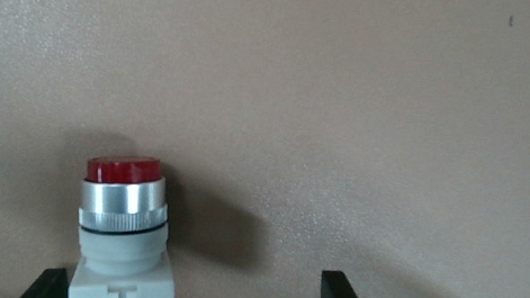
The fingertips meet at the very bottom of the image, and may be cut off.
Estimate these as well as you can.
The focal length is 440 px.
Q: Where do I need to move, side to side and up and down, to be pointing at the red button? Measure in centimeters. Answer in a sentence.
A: That's 1.9 centimetres left and 2.1 centimetres up.
